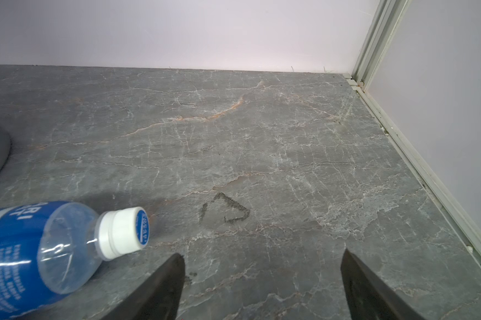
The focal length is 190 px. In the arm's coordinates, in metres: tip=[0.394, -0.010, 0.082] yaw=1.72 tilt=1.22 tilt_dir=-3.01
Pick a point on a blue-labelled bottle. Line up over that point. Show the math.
Blue-labelled bottle: at (55, 240)
Going straight down, the gripper lands at: (258, 292)
Offset right in the image ≈ -0.128 m
Offset up in the image ≈ 0.018 m
Image right, in the arm's axes = (cos(yaw), sin(yaw)) = (cos(1.72), sin(1.72)) = (-0.149, 0.989)
Image up, in the arm's axes = (-sin(yaw), cos(yaw)) = (-0.989, -0.149)
Move = offset right × image right + offset up × image up = -0.128 × (-0.149, 0.989) + 0.018 × (-0.989, -0.149) = (0.001, -0.129) m
New position = tip + move = (0.394, -0.010) + (0.001, -0.129) = (0.395, -0.139) m
Distance to move = √(0.001² + (-0.129)²) = 0.129 m
Already lined up (within 0.02 m)? 0.129 ≥ 0.02, so no
